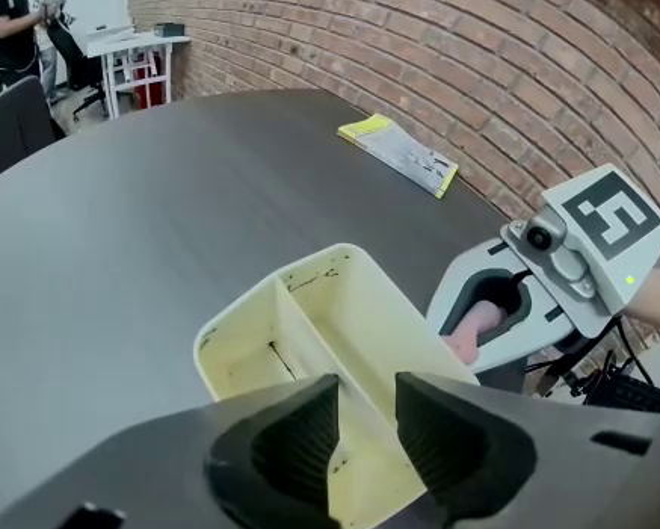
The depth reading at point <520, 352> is 11 centimeters.
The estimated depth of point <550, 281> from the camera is 11 centimeters.
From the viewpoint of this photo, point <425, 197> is 40 centimeters away.
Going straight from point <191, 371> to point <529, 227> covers 28 centimeters.
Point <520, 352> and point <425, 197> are 36 centimeters apart.
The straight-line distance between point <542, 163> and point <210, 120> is 73 centimeters.
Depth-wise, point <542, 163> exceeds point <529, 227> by 24 centimeters.
